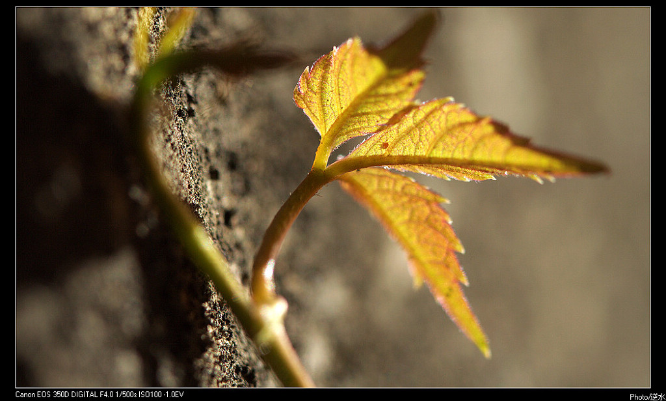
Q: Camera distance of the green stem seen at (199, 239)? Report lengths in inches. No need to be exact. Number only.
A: 3
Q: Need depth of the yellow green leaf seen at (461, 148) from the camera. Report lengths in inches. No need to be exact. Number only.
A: 3
